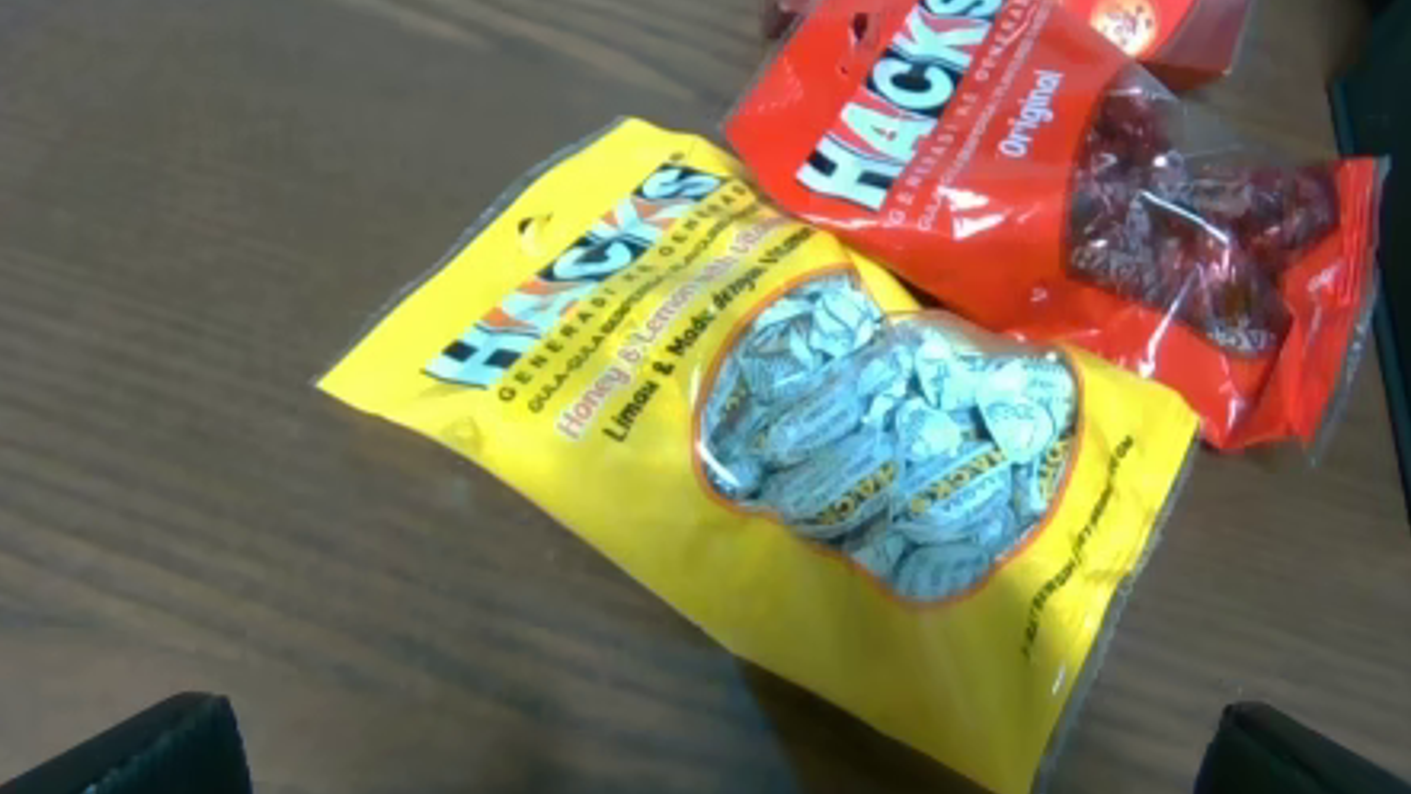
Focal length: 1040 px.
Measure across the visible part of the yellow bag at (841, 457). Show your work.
Physical size ≈ 16.0 cm
Endpoints: (468, 238), (1111, 616)
Size in pixels = sqrt((1111 - 468)^2 + (616 - 238)^2) = 746 px
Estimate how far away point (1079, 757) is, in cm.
20.6
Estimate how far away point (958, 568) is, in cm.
18.4
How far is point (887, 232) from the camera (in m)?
0.235
